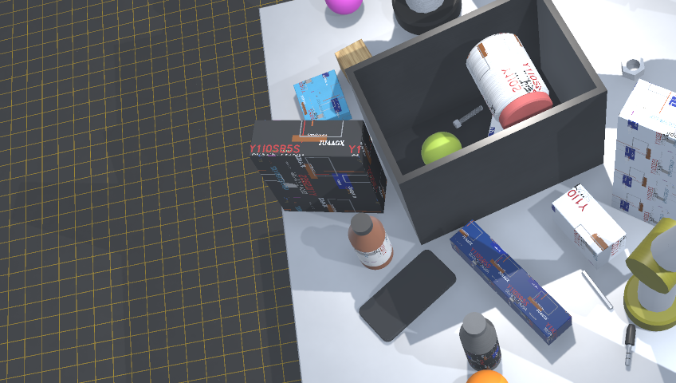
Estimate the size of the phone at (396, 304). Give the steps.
True size ≈ 14.2 cm
Edges: (372, 327), (442, 263)
Apparent size = sqrt((442 - 372)^2 + (327 - 263)^2) = 95 px
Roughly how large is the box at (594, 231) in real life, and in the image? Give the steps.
True size ≈ 11.2 cm
Edges: (562, 195), (615, 255)
Apparent size = sqrt((615 - 562)^2 + (255 - 195)^2) = 80 px
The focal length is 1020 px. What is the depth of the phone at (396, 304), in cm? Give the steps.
Distance = focal length * true size / apparent size = 1020 * 14.2 / 95 = 152.5 cm
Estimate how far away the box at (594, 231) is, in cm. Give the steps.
Distance = focal length * true size / apparent size = 1020 * 11.2 / 80 = 142.8 cm
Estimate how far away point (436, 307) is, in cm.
149.5
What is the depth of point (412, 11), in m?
1.675
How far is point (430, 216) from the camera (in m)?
1.466
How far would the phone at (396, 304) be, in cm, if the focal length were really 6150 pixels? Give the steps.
Distance = focal length * true size / apparent size = 6150 * 14.2 / 95 = 919.3 cm
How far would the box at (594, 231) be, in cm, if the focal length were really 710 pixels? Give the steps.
Distance = focal length * true size / apparent size = 710 * 11.2 / 80 = 99.4 cm
